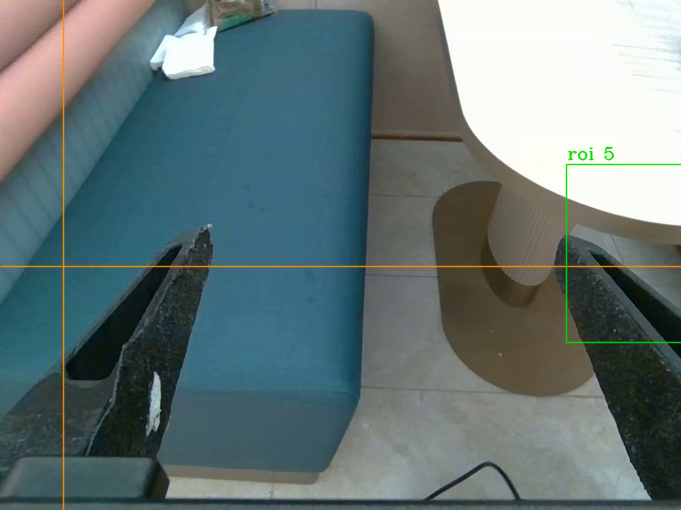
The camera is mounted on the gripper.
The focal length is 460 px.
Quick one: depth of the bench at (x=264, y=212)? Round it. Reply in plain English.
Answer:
Roughly 75 cm.
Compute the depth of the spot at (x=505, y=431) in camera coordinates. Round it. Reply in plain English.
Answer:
It's about 89 cm away.
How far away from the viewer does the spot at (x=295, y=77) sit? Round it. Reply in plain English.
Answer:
That's 105 cm.
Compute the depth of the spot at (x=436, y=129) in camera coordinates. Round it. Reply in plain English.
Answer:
Around 151 cm.
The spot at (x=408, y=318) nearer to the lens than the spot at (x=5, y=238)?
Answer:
Nope.
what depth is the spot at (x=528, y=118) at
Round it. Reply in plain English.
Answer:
43 cm, roughly.
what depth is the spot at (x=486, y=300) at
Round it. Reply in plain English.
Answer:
Close to 108 cm.
